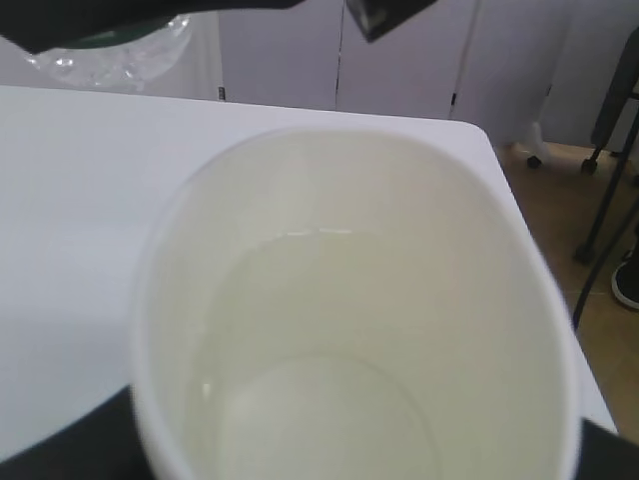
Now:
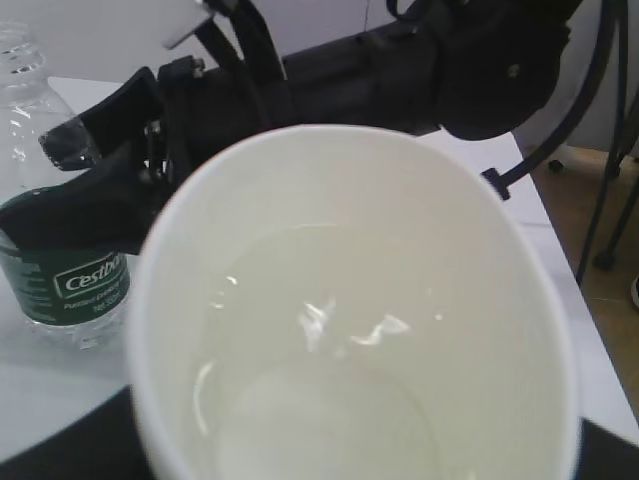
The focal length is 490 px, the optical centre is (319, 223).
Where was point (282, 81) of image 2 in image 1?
moved
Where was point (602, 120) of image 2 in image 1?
[576, 117]
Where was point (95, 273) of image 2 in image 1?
moved
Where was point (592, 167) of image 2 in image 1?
[568, 162]
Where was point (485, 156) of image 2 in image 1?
[459, 156]
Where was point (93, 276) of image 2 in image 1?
moved
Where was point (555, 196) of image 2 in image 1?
[533, 193]
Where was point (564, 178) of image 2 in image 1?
[542, 175]
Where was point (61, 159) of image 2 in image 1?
moved
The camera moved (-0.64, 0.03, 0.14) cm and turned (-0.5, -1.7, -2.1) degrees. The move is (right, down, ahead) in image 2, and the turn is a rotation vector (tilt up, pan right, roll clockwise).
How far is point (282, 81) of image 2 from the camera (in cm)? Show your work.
In image 1: it moved, so can't triangulate
Depth by eye ≈ 20.8 cm
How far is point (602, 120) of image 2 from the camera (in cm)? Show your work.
In image 1: (576, 117)
Lens distortion: small
Without the rotation = (576, 117) rotated by (0.5, 1.7, 2.1) degrees = (599, 121)
Parallax in x = 599 - 602 = -3 px, too small to triangulate
Depth by eye ≈ 135.7 cm
